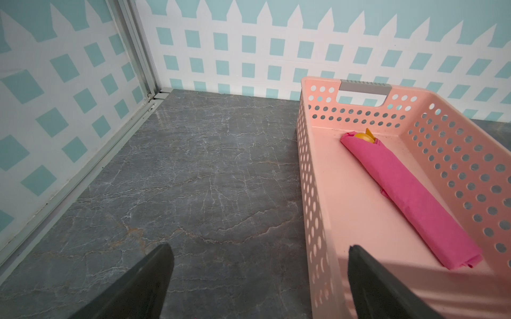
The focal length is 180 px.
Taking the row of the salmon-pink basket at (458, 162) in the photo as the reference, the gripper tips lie below it.
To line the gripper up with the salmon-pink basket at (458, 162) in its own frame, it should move 25.8cm right and 2.3cm down.
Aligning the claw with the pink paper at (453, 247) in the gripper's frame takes 19.8cm right and 7.3cm down.
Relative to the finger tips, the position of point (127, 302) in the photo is lower.
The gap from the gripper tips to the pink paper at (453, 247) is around 21.9cm.
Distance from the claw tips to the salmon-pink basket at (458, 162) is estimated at 29.2cm.
